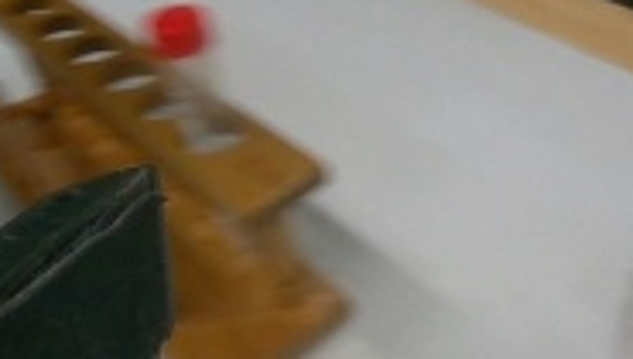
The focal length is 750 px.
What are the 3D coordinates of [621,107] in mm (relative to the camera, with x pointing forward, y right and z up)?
(401, 173, 41)

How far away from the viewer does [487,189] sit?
36.7 centimetres

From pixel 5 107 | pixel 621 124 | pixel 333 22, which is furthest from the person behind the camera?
pixel 333 22

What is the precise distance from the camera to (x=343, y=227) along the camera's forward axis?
362 millimetres

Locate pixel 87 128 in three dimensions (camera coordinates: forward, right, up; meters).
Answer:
(0.421, -0.118, 0.028)

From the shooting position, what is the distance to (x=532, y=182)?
14.42 inches

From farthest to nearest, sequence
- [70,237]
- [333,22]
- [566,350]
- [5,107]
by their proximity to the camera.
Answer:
1. [333,22]
2. [5,107]
3. [566,350]
4. [70,237]

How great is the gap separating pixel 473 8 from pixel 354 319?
27.0cm

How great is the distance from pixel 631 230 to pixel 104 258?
0.305 m

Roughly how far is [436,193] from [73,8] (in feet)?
0.632

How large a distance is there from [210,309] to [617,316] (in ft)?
0.553

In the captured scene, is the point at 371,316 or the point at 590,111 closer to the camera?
the point at 371,316

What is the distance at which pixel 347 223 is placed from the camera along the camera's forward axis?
363 millimetres

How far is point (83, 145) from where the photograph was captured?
0.410 meters

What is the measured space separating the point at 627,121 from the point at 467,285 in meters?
0.148

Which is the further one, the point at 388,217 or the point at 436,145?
the point at 436,145

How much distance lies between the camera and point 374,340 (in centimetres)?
31.1

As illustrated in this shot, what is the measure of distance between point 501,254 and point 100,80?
0.615ft

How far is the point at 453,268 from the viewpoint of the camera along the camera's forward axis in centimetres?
33.3

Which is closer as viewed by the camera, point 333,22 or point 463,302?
point 463,302

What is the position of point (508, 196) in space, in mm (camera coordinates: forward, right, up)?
(362, 96, -9)

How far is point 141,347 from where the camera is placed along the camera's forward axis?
0.285ft

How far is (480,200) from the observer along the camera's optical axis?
1.188 feet
